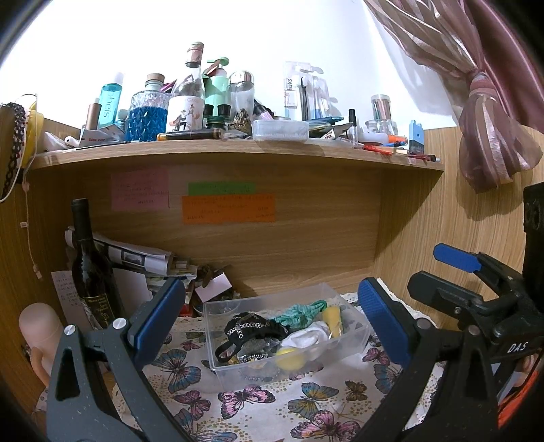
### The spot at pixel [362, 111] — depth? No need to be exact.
51 cm

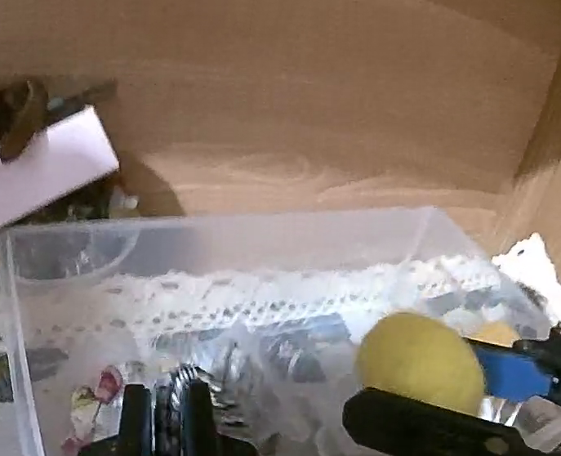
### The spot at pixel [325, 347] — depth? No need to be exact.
29 cm

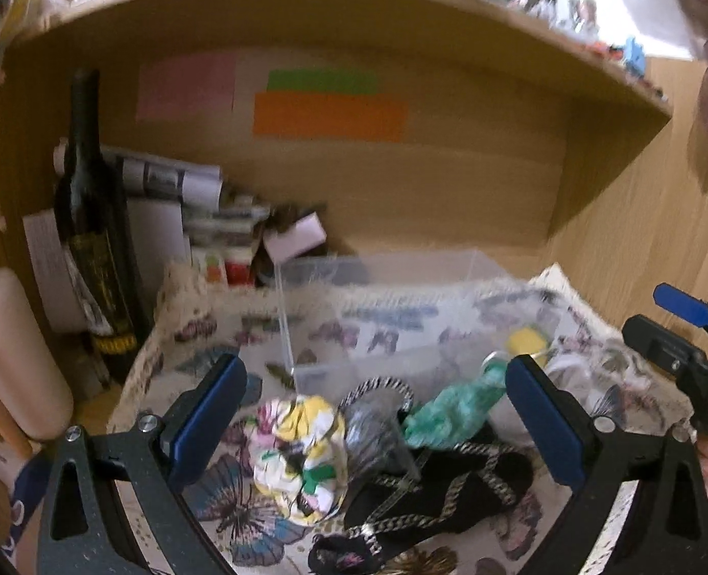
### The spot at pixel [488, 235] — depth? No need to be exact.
50 cm

